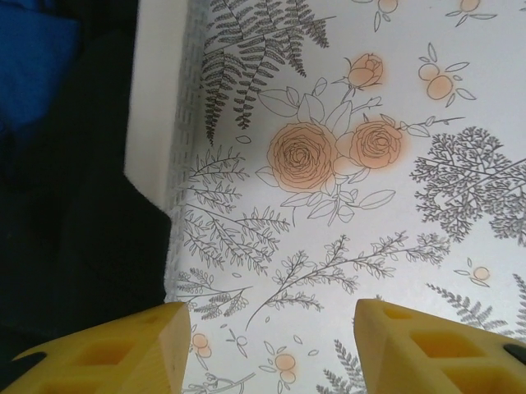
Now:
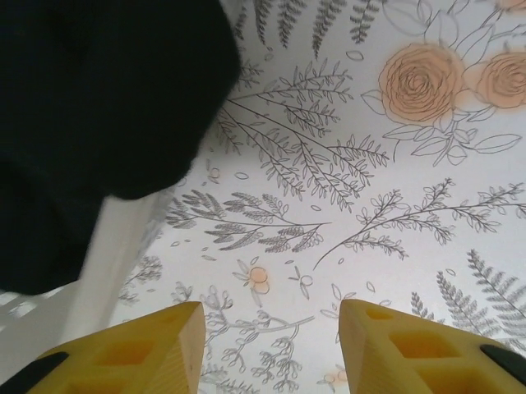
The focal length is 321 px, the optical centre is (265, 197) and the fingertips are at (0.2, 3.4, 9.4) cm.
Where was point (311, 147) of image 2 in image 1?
[223, 222]
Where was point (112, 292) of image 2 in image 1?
out of view
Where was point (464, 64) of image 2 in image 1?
[335, 135]
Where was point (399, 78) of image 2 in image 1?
[283, 154]
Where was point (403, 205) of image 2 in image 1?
[310, 263]
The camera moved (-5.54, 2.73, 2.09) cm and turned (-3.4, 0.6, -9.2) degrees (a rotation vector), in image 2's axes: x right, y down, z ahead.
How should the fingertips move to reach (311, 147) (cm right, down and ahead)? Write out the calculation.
In image 1: (223, 222)
Lens distortion: small
Corrected for the turn = (223, 222) rotated by (3.4, -0.6, 9.2) degrees = (218, 196)
Shift in x = 218 - 311 = -93 px
Pixels from centre = 218 - 265 = -47 px
Depth = (focal length × move right - pixels from centre × move ahead) / shift = (321 × (-5.54) - (-47) × 2.09) / (-93) = (-1778.34 - (-98.23)) / (-93) = -1680.11 / (-93) = 18.1 cm
Right of the camera = (x - centre x) × depth / focal length = (311 - 265) × 18.1 / 321 = 2.6 cm
Down from the camera = (y - centre y) × depth / focal length = (147 - 197) × 18.1 / 321 = -2.8 cm
Offset = (right, down, depth) - fingertips = (2.6, -2.8, 18.1) - (0.2, 3.4, 9.4) = (2.4, -6.2, 8.7) cm
Between the fingers? no
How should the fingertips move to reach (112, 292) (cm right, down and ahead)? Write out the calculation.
In image 1: out of view, so can't triangulate
Estimated depth ≈ 9.8 cm
Right of the camera = (x - centre x) × depth / focal length = (112 - 265) × 9.8 / 321 = -4.7 cm
Down from the camera = (y - centre y) × depth / focal length = (292 - 197) × 9.8 / 321 = 2.9 cm
Offset = (right, down, depth) - fingertips = (-4.7, 2.9, 9.8) - (0.2, 3.4, 9.4) = (-4.9, -0.5, 0.4) cm
Between the fingers? maybe
